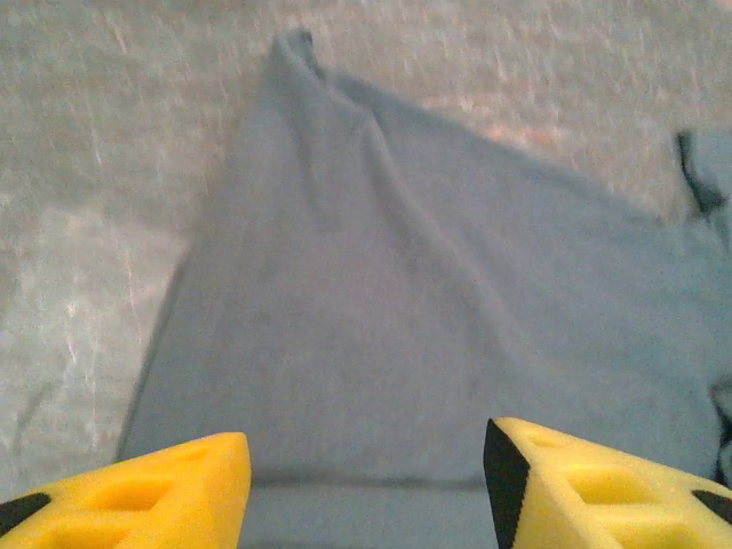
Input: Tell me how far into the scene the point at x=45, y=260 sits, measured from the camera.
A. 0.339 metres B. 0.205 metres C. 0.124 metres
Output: B. 0.205 metres
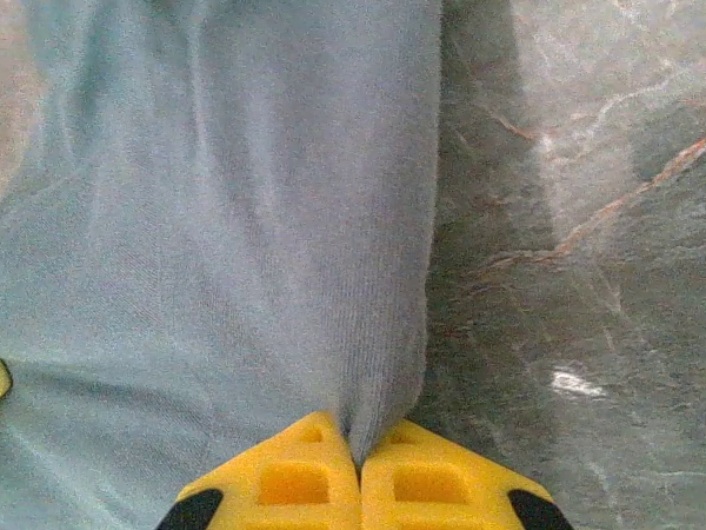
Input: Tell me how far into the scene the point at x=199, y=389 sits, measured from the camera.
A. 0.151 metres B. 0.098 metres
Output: A. 0.151 metres
